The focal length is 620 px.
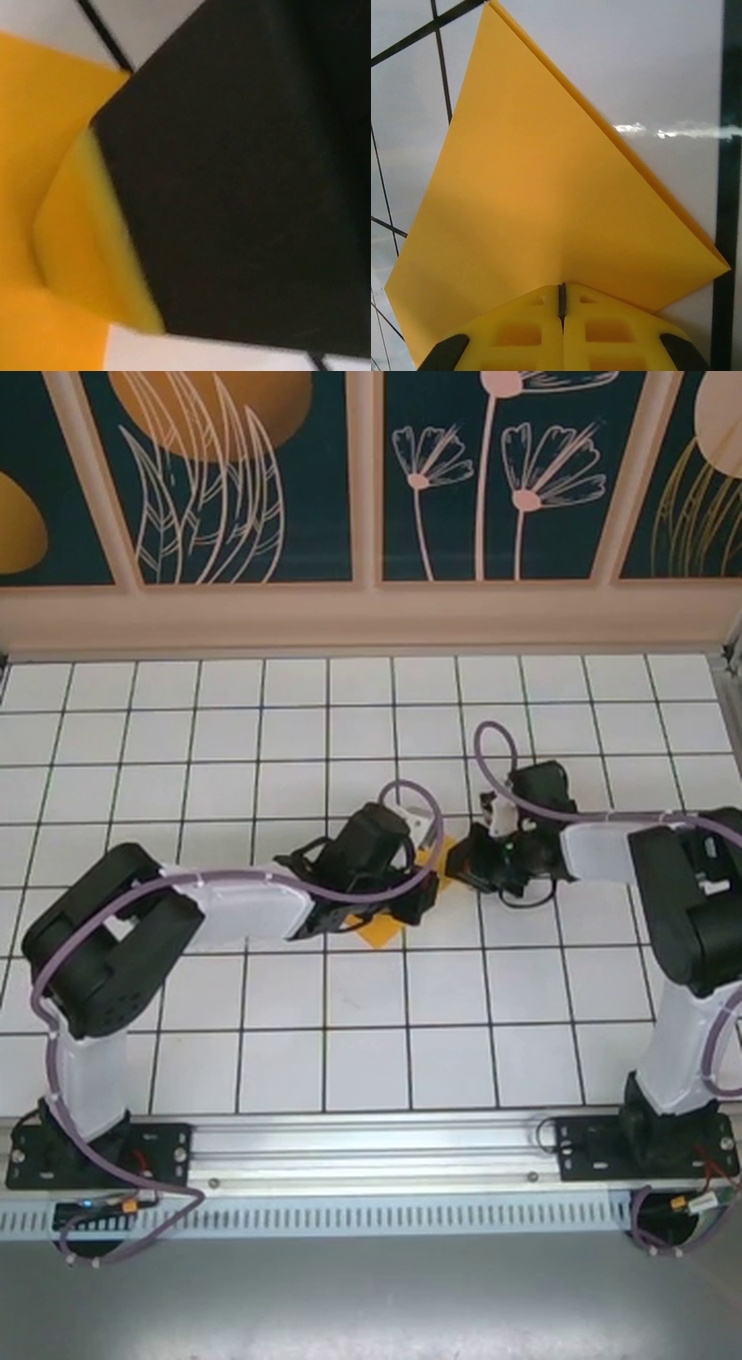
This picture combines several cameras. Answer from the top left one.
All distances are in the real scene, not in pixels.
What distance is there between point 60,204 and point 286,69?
0.154ft

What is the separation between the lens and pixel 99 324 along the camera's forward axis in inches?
5.09

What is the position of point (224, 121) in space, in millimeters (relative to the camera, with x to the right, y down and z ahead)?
(5, -9, 88)

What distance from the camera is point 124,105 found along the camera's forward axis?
0.094m

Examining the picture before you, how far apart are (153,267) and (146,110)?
24 mm

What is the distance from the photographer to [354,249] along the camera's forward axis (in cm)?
8.2

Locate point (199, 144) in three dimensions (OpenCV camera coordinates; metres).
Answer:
(0.002, -0.006, 0.090)

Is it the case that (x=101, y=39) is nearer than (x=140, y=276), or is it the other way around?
(x=140, y=276)

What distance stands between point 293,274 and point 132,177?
2.8 centimetres

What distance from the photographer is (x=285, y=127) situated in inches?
3.32

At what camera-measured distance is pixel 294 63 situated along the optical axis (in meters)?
0.084

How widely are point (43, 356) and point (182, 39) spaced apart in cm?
7.0

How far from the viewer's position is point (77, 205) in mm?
103

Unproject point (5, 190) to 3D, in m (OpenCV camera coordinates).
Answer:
(-0.038, 0.001, 0.130)

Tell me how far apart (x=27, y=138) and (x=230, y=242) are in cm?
6.6

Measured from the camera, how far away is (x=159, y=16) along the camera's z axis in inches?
6.49

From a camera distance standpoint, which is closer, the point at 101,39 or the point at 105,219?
the point at 105,219

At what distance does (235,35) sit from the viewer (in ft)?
0.284

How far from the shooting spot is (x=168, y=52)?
3.58 inches
